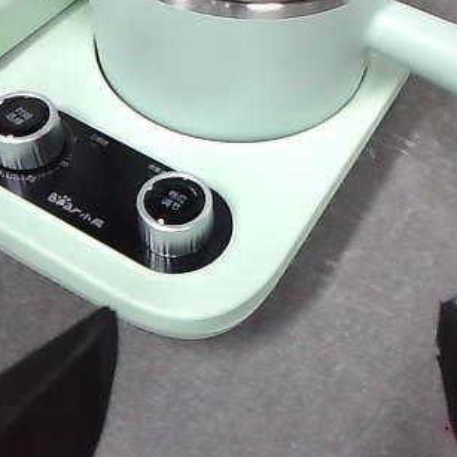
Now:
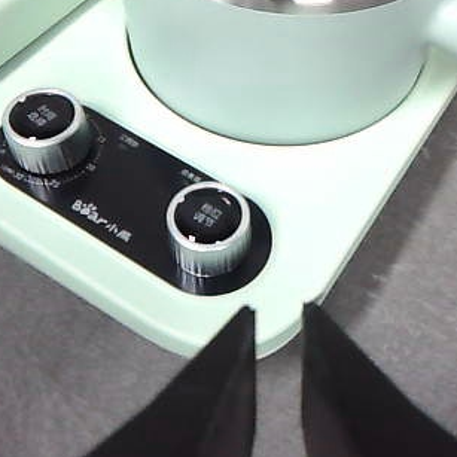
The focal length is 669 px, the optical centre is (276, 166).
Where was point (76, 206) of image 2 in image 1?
[52, 198]
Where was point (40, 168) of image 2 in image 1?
[18, 165]
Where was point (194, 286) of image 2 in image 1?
[162, 265]
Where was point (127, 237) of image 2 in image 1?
[100, 224]
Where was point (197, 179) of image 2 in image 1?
[163, 171]
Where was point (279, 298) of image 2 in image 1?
[240, 274]
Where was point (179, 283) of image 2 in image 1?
[148, 263]
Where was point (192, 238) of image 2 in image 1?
[161, 221]
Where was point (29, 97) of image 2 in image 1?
[6, 100]
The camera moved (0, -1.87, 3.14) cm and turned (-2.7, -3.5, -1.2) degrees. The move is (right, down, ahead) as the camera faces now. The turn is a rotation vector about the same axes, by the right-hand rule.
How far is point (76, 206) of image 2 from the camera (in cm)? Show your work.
Match in image 1: (52, 198)
Lens distortion: small
Without the rotation = (52, 198) rotated by (2.7, 3.5, 1.2) degrees = (97, 162)
Shift in y = 162 - 206 = -44 px
Pixels from centre = 162 - 166 = -4 px
Depth = (focal length · move down - pixels from centre · move ahead) / shift = (669 · (-1.87) - (-4) · 3.14) / (-44) = (-1251.03 - (-12.56)) / (-44) = -1238.47 / (-44) = 28.1 cm
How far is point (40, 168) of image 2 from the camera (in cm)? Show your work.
Match in image 1: (18, 165)
Lens distortion: small
Without the rotation = (18, 165) rotated by (2.7, 3.5, 1.2) degrees = (64, 129)
Shift in y = 129 - 168 = -39 px
Pixels from centre = 129 - 166 = -37 px
Depth = (focal length · move down - pixels from centre · move ahead) / shift = (669 · (-1.87) - (-37) · 3.14) / (-39) = (-1251.03 - (-116.18)) / (-39) = -1134.85 / (-39) = 29.1 cm
